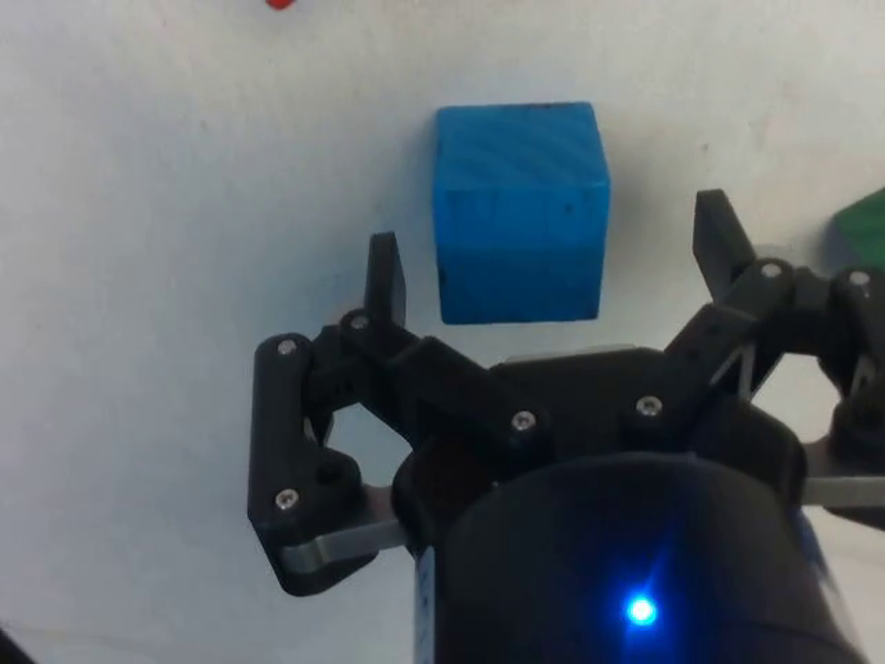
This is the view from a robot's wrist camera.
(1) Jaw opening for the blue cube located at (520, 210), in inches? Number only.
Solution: 1.9
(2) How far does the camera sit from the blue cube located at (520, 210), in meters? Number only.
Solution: 0.235
